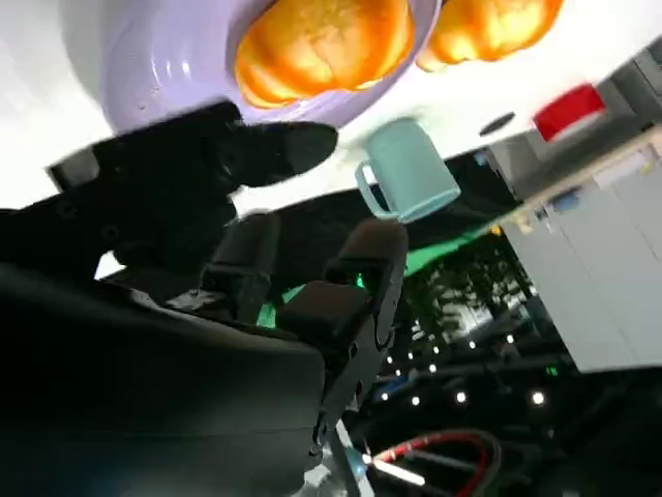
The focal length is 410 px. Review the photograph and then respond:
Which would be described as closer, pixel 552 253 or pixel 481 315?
pixel 552 253

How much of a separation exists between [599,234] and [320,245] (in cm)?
204.9

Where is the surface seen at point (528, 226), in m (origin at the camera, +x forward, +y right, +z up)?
(2.597, 1.265, 0.169)

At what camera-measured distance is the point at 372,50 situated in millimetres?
203

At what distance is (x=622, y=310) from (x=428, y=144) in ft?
8.077

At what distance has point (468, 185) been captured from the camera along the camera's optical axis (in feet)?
3.342

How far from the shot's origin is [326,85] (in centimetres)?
21.6

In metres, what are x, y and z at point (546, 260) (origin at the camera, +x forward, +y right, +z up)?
(2.568, 1.371, -0.051)

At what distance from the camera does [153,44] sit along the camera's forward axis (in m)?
0.195

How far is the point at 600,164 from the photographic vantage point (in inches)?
70.95

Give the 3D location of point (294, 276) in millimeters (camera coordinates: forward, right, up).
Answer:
(806, -73, -49)

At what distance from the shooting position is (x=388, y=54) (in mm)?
213

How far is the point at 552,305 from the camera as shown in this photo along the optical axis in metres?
2.666

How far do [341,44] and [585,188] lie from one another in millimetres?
2441

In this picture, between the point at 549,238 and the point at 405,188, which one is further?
the point at 549,238

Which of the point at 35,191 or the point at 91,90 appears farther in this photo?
the point at 35,191

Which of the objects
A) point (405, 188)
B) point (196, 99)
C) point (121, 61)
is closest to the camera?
point (121, 61)

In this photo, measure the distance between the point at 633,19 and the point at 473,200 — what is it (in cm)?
58.6

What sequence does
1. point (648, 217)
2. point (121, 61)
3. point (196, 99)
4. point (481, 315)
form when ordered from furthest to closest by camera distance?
point (481, 315) > point (648, 217) > point (196, 99) > point (121, 61)

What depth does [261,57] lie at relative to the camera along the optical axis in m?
0.206

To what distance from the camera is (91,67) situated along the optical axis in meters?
0.196

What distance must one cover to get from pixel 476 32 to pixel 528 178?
2.061 metres

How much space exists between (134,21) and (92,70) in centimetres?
3.9
